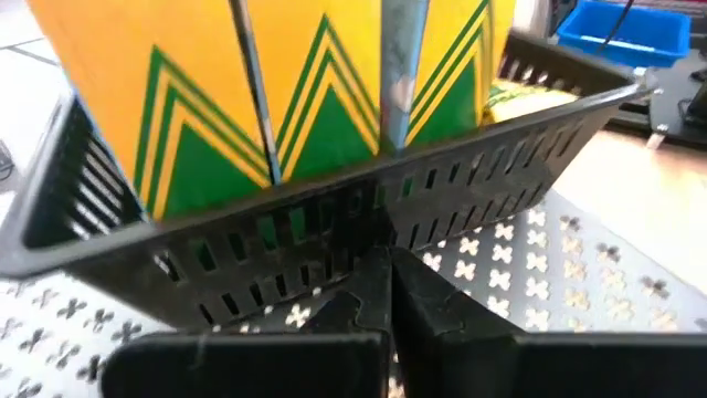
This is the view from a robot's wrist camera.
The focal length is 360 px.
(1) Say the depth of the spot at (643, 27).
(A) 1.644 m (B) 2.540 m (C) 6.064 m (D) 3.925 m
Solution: (A)
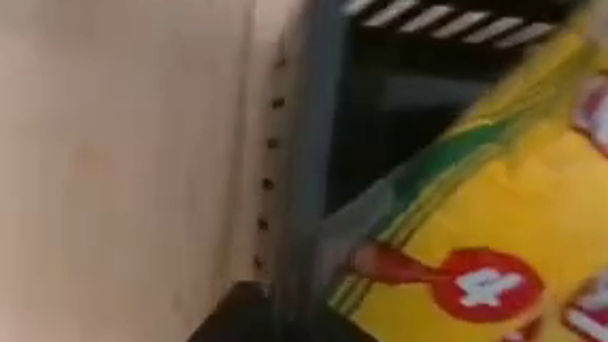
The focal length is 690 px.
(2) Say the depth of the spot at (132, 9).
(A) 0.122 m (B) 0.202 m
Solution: (A)
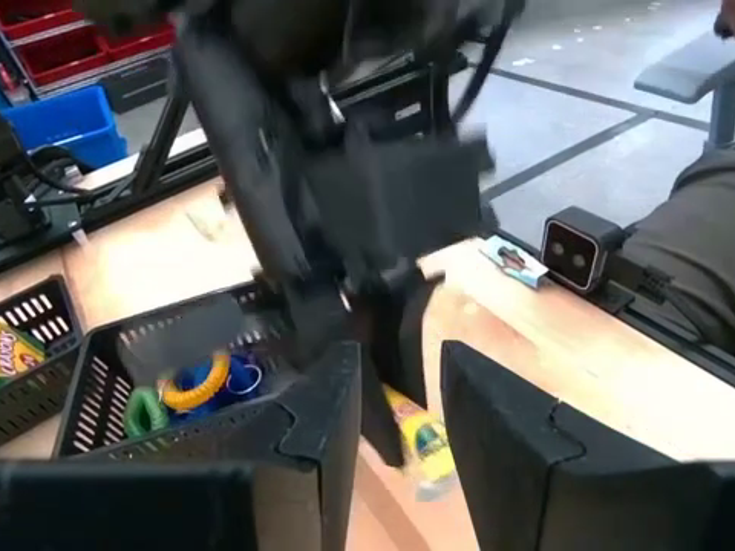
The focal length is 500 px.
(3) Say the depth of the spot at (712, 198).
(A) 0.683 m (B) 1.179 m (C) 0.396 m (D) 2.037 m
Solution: (A)
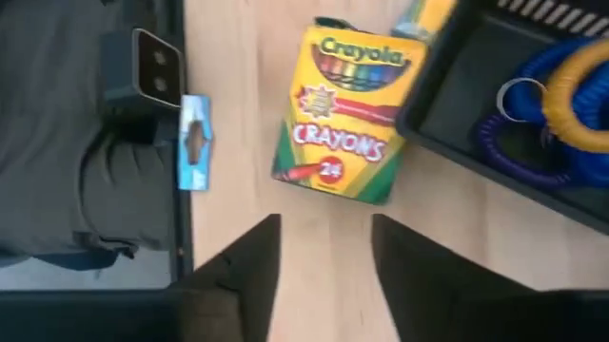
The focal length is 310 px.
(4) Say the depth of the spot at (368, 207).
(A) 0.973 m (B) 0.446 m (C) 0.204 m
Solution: (C)
